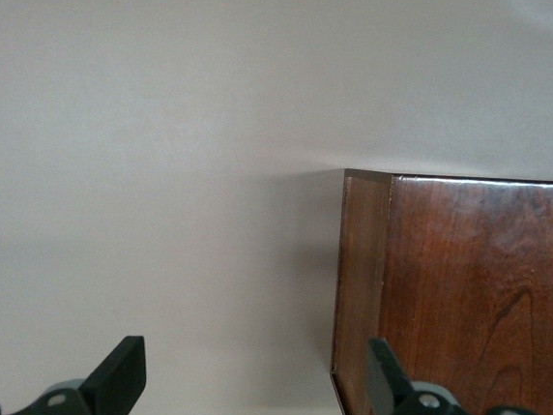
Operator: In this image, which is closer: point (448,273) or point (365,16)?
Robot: point (448,273)
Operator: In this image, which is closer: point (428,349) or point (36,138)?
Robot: point (428,349)
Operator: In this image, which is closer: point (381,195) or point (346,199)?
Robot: point (381,195)
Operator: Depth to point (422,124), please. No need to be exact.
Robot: 58 cm
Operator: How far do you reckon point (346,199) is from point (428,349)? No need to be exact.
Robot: 24 cm
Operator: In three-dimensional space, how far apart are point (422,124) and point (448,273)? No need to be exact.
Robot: 28 cm
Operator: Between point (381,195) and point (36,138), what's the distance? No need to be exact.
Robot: 51 cm
